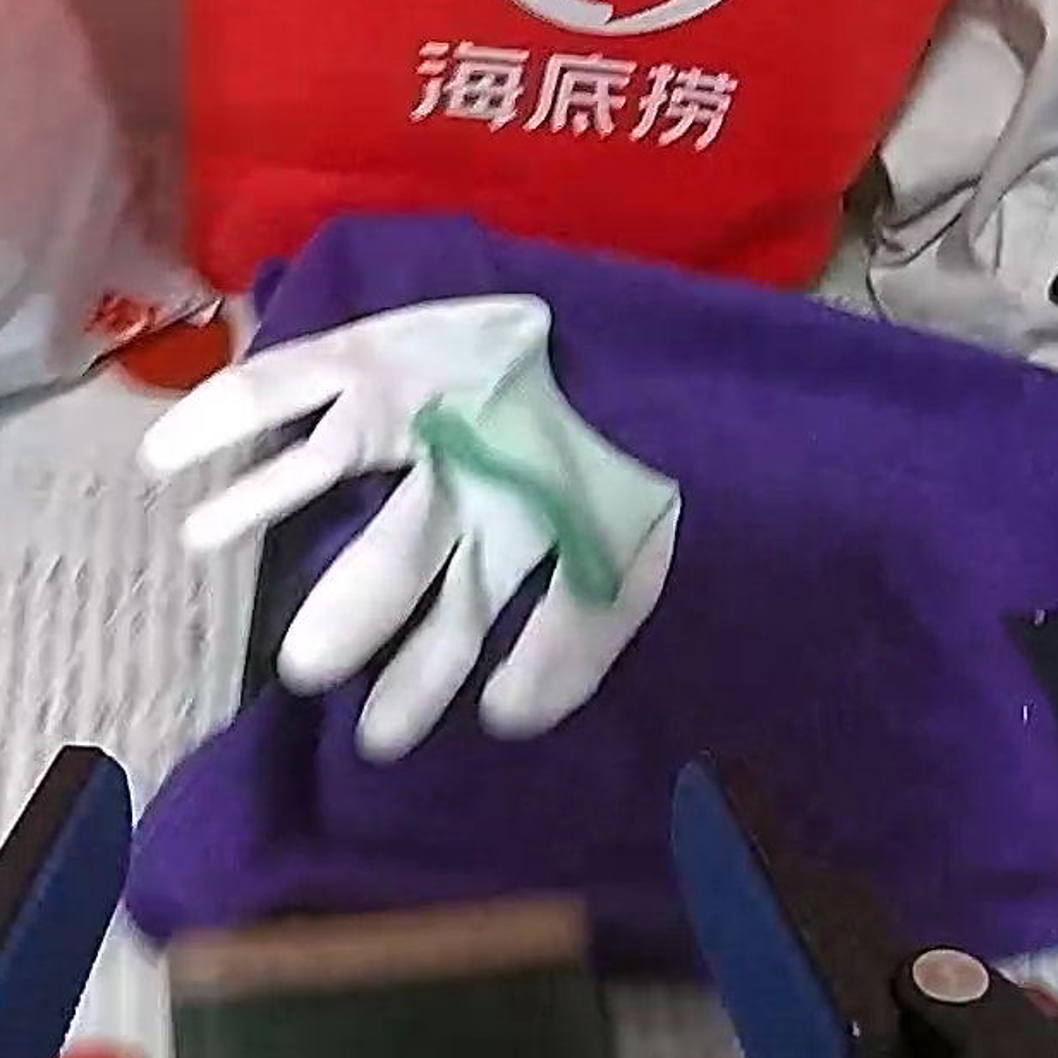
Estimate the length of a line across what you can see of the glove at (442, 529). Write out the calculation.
Physical size ≈ 11.8 cm
Edges: (310, 338), (568, 713)
Apparent size = √((568 - 310)² + (713 - 338)²) = 455 px
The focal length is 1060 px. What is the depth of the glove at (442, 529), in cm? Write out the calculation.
Distance from the camera = focal length · physical size / apparent size = 1060 · 11.8 / 455 = 27.5 cm
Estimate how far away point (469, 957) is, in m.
0.18
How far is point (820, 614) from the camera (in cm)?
30.3
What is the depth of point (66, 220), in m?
0.28
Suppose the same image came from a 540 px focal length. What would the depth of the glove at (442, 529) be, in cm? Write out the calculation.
Distance from the camera = focal length · physical size / apparent size = 540 · 11.8 / 455 = 14.0 cm
